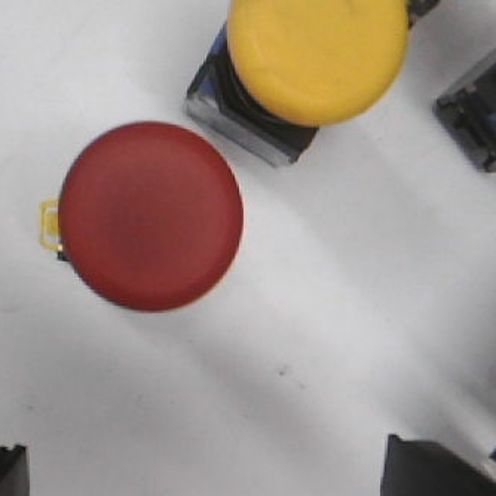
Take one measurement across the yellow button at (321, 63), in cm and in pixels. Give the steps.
Real size ≈ 3.5 cm
Edge pixels: (233, 63), (401, 63)
Size in pixels = 401 - 233 = 168 px
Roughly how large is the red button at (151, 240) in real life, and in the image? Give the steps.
Real size ≈ 3.8 cm
Edge pixels: (151, 122), (151, 309)
Size in pixels = 309 - 122 = 187 px
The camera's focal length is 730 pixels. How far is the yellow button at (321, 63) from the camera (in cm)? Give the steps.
Distance from the camera = focal length × real size / size in pixels = 730 × 3.5 / 168 = 15.2 cm
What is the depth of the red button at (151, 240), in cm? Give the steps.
Distance from the camera = focal length × real size / size in pixels = 730 × 3.8 / 187 = 14.8 cm
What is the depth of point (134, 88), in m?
0.219
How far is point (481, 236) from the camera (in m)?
0.235
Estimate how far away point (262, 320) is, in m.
0.230
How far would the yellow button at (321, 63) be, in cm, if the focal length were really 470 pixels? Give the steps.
Distance from the camera = focal length × real size / size in pixels = 470 × 3.5 / 168 = 9.8 cm
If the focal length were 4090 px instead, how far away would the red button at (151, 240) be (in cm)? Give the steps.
Distance from the camera = focal length × real size / size in pixels = 4090 × 3.8 / 187 = 83.1 cm
